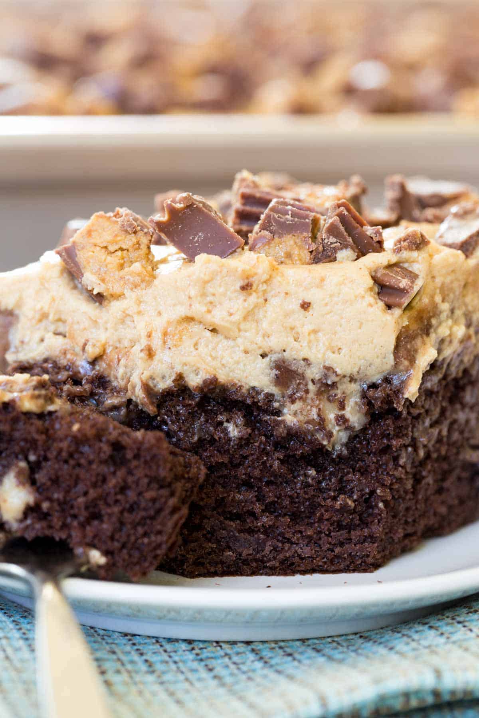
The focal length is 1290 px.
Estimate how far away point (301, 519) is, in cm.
19.7
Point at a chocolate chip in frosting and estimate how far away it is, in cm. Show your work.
Position in the image: (195, 227)
Edges: (157, 215), (238, 247)
Size in the image = √((238 - 157)² + (247 - 215)²) = 87 px
Actual size ≈ 1.3 cm
Depth = focal length × actual size / size in the image = 1290 × 1.3 / 87 = 19.3 cm
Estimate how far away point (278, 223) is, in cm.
19.0
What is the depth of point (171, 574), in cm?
19.4
